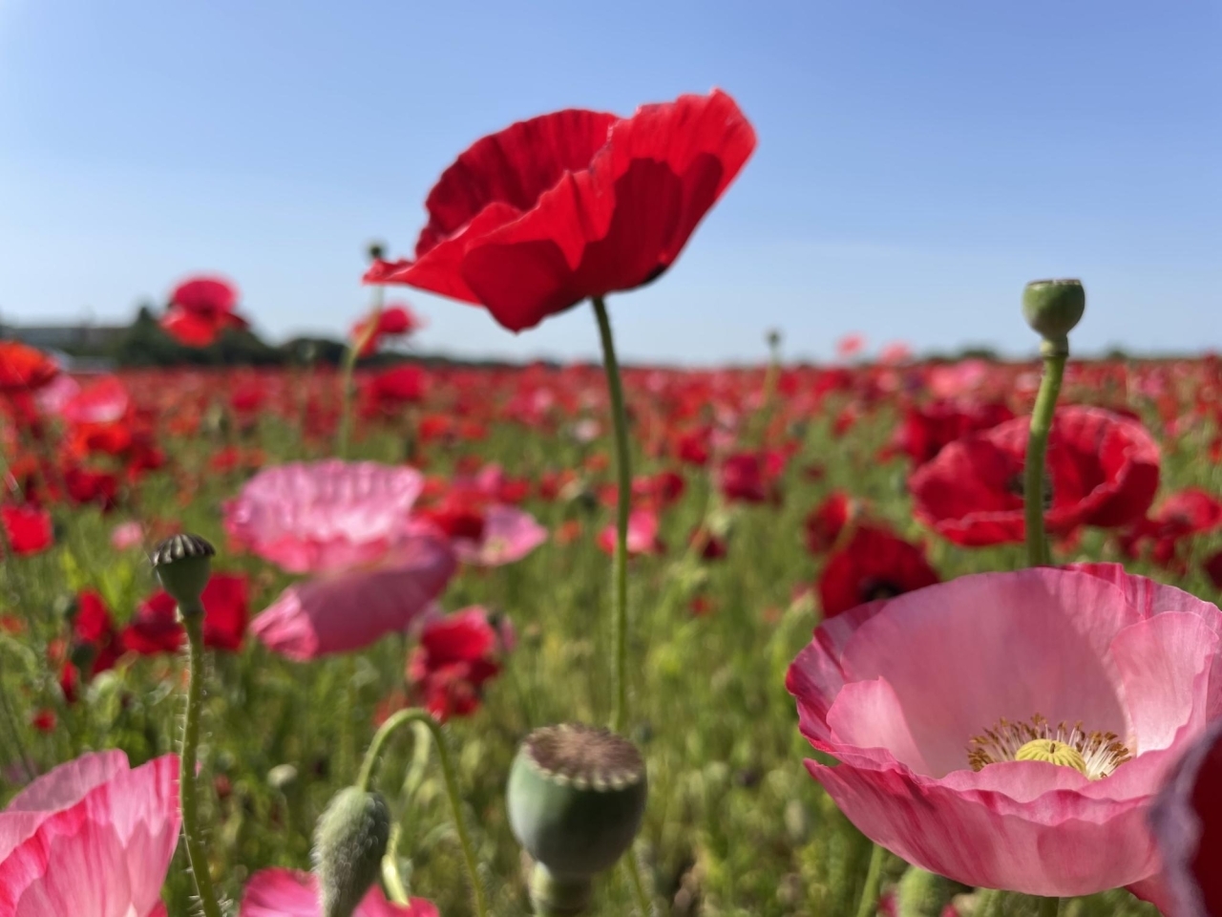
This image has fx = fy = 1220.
From the lens, the red poppy flower located at (575, 204) is about 0.235 m away.
Measured across, the poppy seed pod located at (184, 568) comes to 0.009 m.
Based on the photo, the length of the pink petal located at (998, 832) is estimated at 0.046 m.
Measured along its longest side, the red poppy flower located at (575, 204) is about 0.083 m.
